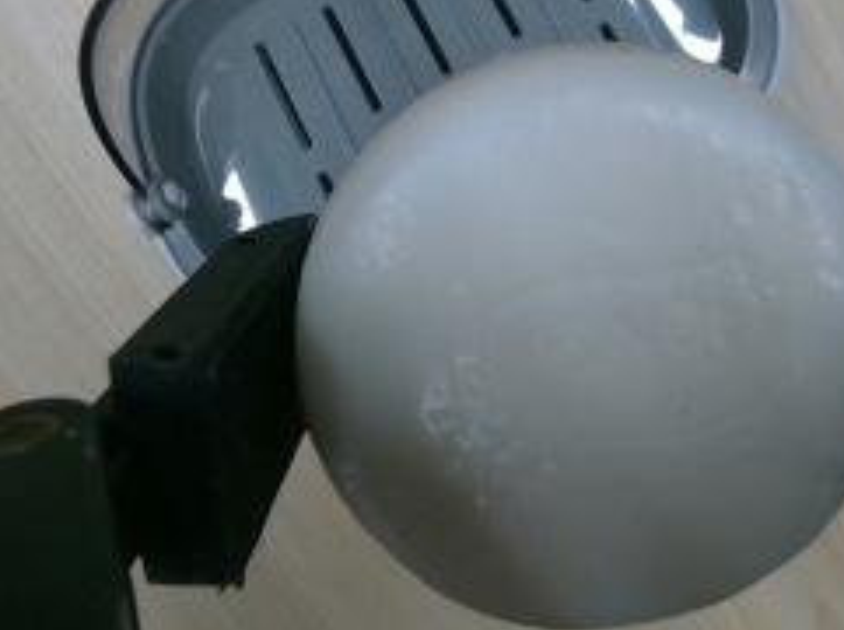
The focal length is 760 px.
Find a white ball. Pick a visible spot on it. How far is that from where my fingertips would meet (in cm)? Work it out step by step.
Where the fingertips would meet: at (573, 260), depth ≈ 11.2 cm
White ball: at (600, 313), depth ≈ 7.3 cm
Forward = object depth - fingertip depth = 7.3 - 11.2 = -3.9 cm
Right of the fingertips ≈ -0.1 cm
Down from the fingertips ≈ 0.3 cm
Total distance = √(forward² + right² + down²) = √((-3.9)² + (-0.1)² + 0.3²) = 3.9 cm
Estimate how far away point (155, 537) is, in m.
0.07
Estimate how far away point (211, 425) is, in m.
0.07
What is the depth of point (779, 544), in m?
0.08
